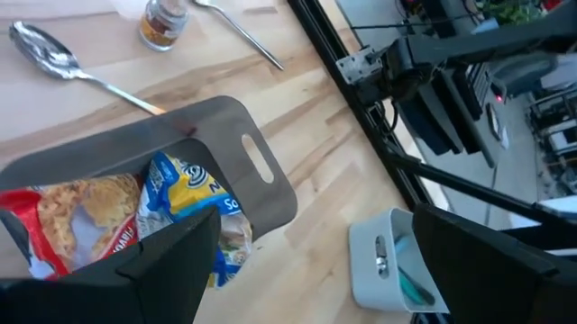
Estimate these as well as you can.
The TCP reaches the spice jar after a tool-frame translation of 6 inches to the left, 4 inches up and 9 inches forward.
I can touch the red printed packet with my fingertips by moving 5 inches to the left, 1 inch down and 2 inches forward.
